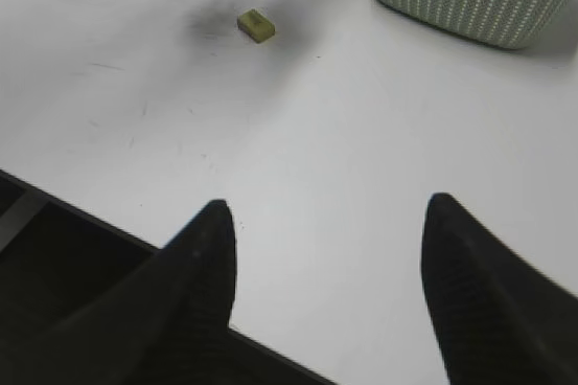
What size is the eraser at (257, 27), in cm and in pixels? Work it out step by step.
Physical size ≈ 3.6 cm
Edges: (242, 14), (270, 38)
Apparent size = sqrt((270 - 242)^2 + (38 - 14)^2) = 37 px
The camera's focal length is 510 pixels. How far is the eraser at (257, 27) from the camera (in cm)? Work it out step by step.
Depth = focal length * physical size / apparent size = 510 * 3.6 / 37 = 49.6 cm
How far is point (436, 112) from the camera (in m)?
0.44
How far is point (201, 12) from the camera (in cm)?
50.4
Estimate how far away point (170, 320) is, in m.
0.07
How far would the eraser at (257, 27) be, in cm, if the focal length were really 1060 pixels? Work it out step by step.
Depth = focal length * physical size / apparent size = 1060 * 3.6 / 37 = 103.1 cm
